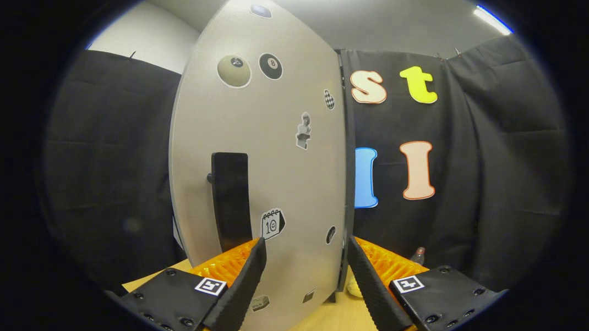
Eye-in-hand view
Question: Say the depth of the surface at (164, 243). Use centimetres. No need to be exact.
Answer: 76 cm

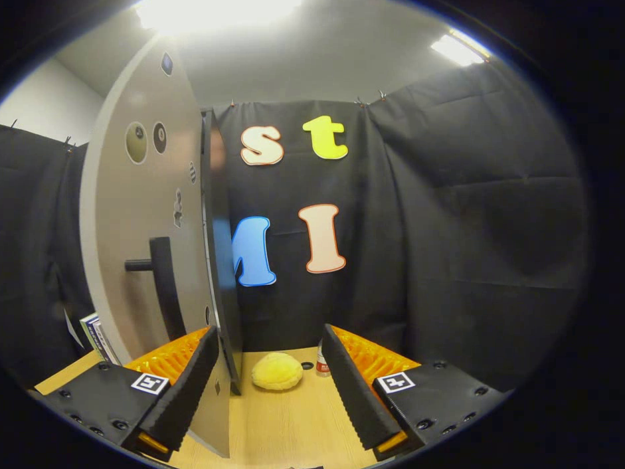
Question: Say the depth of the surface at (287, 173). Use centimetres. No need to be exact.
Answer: 81 cm

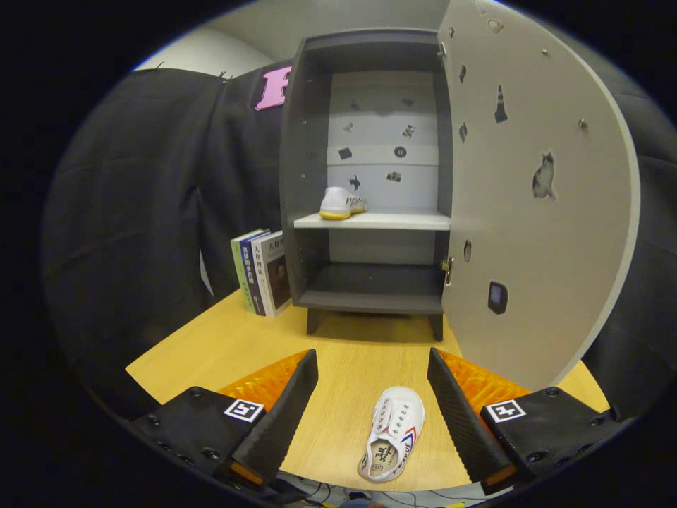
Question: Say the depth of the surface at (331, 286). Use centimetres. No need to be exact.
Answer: 54 cm

